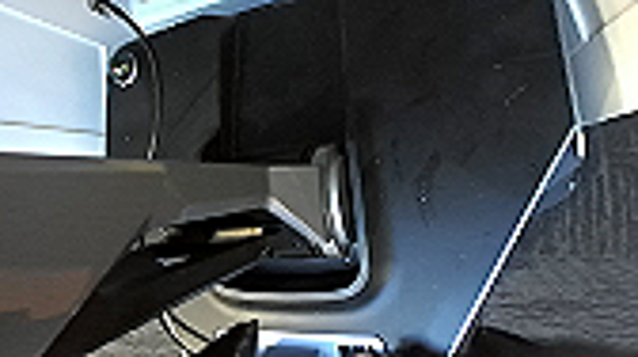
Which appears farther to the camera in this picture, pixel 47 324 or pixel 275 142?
pixel 275 142

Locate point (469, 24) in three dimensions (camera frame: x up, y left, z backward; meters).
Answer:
(0.177, -0.180, -0.374)

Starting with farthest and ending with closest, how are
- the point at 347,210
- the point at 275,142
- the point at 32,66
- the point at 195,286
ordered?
the point at 32,66
the point at 275,142
the point at 347,210
the point at 195,286

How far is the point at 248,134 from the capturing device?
1.591ft

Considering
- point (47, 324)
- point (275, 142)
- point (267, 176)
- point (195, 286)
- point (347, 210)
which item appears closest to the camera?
point (47, 324)

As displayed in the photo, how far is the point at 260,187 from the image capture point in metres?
0.233

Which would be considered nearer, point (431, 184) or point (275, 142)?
point (431, 184)

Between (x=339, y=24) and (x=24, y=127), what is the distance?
1.846 ft

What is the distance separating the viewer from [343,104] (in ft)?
1.454

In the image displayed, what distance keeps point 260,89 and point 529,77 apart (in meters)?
0.341

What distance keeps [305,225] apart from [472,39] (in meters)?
0.285

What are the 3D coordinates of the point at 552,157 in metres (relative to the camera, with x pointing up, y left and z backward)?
(0.024, -0.246, -0.334)

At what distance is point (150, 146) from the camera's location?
51.4 centimetres

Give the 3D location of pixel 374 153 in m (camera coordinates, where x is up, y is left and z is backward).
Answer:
(0.033, -0.076, -0.394)

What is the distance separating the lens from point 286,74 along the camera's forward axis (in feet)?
1.590

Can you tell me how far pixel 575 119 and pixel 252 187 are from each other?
33.0 cm

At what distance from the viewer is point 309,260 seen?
1.435 ft

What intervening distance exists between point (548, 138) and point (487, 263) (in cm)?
14.2

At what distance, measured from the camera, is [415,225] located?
369mm

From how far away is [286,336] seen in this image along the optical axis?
0.398 metres

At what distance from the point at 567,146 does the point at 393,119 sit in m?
0.176

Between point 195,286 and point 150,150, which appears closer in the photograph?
point 195,286

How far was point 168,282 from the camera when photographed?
0.163 meters
